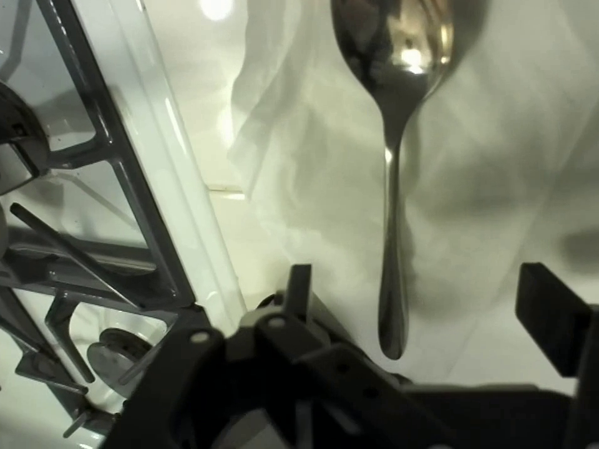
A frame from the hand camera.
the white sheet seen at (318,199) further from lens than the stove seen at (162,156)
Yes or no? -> No.
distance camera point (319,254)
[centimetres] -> 22.1 cm.
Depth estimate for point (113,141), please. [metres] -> 0.251 m.
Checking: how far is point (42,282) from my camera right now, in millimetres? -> 383 mm.
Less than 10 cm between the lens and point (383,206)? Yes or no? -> No.
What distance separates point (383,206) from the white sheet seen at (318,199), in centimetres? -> 3.0 cm.
